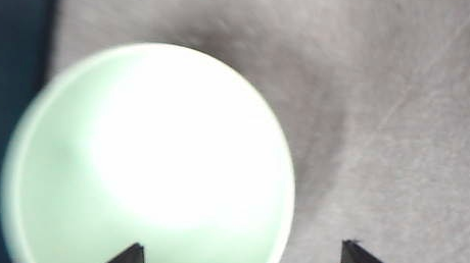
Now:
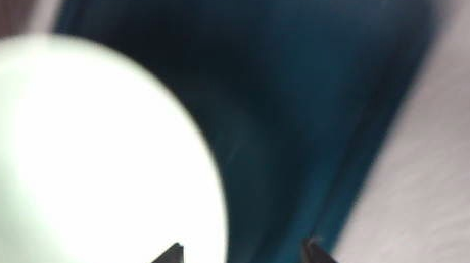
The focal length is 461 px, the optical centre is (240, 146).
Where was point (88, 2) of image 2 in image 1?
out of view
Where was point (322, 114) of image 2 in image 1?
out of view
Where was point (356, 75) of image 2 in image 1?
[9, 38]
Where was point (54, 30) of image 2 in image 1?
out of view
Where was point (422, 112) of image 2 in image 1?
[58, 48]
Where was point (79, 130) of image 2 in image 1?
out of view
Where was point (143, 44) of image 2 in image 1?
out of view
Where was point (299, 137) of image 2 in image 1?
out of view
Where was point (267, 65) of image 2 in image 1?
out of view
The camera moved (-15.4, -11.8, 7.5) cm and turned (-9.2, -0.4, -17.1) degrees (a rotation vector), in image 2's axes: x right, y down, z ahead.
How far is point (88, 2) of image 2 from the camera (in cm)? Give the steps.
Match in image 1: out of view, so can't triangulate
Depth by eye ≈ 21.0 cm
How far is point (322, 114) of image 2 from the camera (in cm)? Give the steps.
Match in image 1: out of view, so can't triangulate
Depth by eye ≈ 19.4 cm
